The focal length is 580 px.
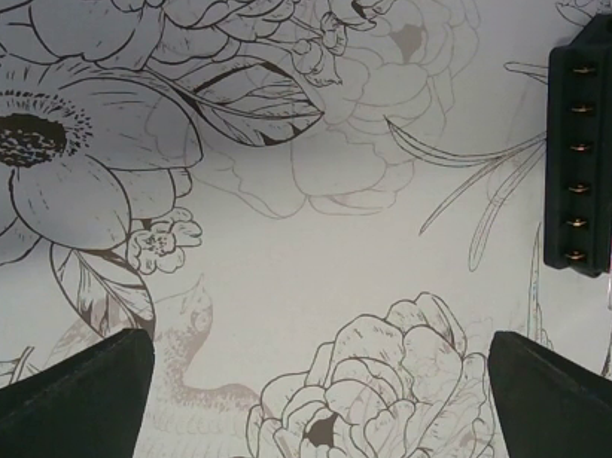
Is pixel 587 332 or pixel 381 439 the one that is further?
pixel 587 332

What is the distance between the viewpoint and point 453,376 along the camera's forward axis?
10.13 inches

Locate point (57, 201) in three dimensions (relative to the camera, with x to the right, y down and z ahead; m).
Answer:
(-0.073, -0.008, 0.175)

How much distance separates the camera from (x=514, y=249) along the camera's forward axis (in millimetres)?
253

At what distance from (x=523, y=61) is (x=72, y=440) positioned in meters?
0.208

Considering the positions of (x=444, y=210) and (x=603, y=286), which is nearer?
(x=444, y=210)

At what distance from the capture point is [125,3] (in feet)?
0.559

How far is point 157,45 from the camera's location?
0.577 feet

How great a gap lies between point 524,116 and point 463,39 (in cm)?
4.4

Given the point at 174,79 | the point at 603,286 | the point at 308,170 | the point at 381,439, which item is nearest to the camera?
the point at 174,79

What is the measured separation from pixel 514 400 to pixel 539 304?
0.508 ft

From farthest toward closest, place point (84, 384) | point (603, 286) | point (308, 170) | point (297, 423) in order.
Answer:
point (603, 286) > point (297, 423) > point (308, 170) > point (84, 384)

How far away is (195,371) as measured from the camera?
205 millimetres

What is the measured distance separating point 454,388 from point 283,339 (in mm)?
93

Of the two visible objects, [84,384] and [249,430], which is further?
[249,430]

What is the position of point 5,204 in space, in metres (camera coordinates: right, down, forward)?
(-0.086, -0.007, 0.169)

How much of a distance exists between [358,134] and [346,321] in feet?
0.236

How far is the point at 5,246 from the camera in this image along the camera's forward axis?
0.172m

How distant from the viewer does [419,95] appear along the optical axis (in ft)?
0.707

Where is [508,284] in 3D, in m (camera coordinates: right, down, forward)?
(0.091, 0.025, 0.257)

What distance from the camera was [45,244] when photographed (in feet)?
0.578

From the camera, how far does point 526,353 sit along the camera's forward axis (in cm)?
12.1

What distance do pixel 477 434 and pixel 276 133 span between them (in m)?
0.178
